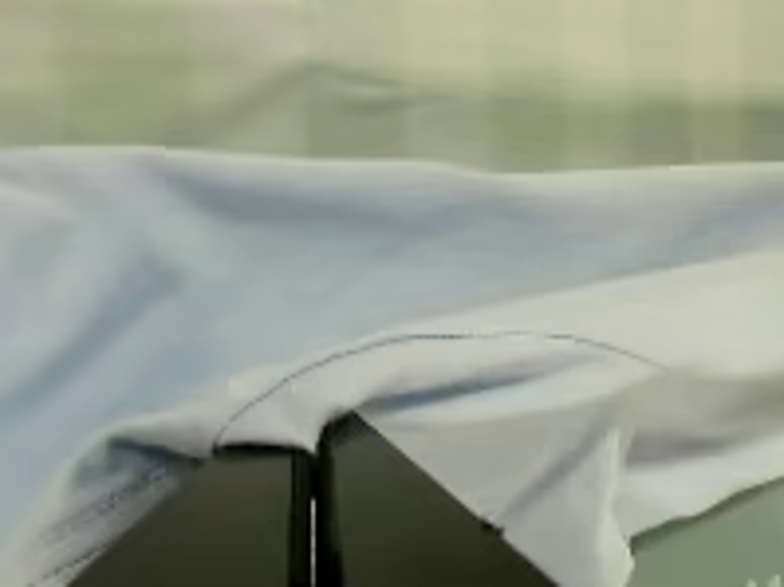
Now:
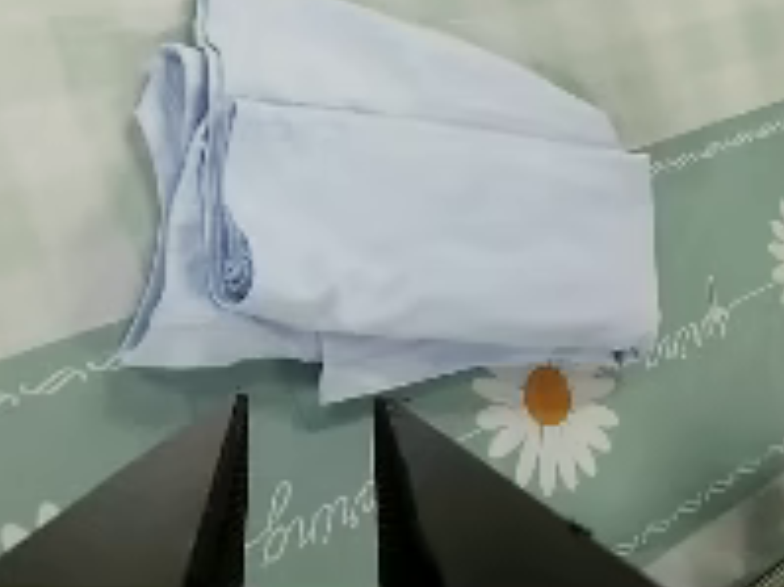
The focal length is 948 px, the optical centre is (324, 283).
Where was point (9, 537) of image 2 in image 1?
out of view
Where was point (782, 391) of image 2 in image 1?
out of view
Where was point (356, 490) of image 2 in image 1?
out of view
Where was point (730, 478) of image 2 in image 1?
out of view
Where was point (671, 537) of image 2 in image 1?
out of view
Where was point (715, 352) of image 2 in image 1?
out of view
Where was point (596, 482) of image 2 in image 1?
out of view
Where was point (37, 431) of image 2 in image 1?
out of view
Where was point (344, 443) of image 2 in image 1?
out of view
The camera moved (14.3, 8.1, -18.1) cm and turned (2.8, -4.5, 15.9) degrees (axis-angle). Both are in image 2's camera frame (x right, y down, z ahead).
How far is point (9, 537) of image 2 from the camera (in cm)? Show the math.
In image 1: out of view, so can't triangulate
Depth by eye ~ 43.2 cm
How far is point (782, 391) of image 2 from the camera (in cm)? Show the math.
In image 1: out of view, so can't triangulate
Depth by eye ~ 71.5 cm
